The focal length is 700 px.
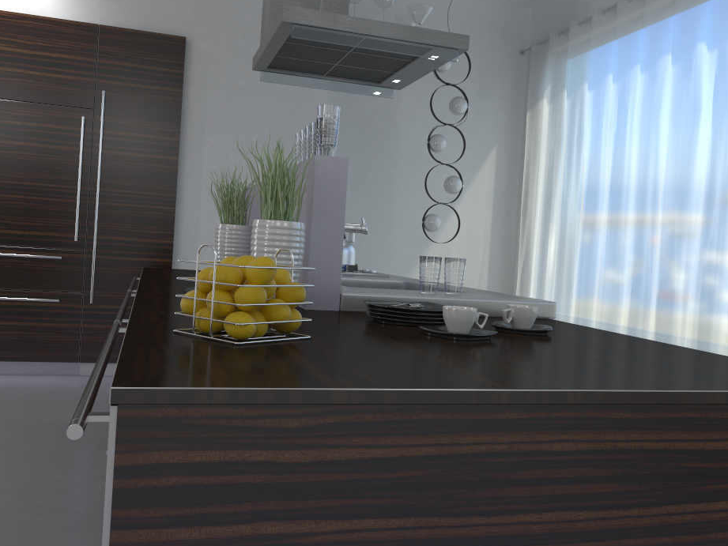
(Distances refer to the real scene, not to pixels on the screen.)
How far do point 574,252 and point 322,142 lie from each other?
4282 millimetres

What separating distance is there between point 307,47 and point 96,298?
2.56m

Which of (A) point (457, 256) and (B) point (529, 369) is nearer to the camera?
(B) point (529, 369)

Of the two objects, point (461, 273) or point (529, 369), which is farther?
point (461, 273)

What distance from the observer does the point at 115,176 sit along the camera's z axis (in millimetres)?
4981

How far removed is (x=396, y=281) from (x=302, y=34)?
47.0 inches

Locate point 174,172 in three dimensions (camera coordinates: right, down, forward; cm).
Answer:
(-139, -73, 510)

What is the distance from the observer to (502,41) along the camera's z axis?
681cm

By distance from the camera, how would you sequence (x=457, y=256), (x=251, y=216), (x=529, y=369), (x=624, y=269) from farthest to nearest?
1. (x=457, y=256)
2. (x=624, y=269)
3. (x=251, y=216)
4. (x=529, y=369)

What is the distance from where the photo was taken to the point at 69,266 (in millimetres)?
4927

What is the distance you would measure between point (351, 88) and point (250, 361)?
11.0 feet

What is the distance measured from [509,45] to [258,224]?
5653 millimetres

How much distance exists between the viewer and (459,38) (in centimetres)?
335

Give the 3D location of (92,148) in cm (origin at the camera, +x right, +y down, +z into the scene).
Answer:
(-192, -88, 493)

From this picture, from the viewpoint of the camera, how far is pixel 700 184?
456 cm

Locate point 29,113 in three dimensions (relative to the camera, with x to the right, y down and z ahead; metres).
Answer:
(-2.31, -1.10, 4.80)

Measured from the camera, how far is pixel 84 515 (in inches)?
101

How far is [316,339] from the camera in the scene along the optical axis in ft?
4.56

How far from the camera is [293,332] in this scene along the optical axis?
1.48m

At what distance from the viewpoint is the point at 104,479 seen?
2960mm

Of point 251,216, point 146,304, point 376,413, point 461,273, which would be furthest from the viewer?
point 251,216

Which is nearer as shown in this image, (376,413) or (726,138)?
(376,413)

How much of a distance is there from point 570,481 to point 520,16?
6.59 meters
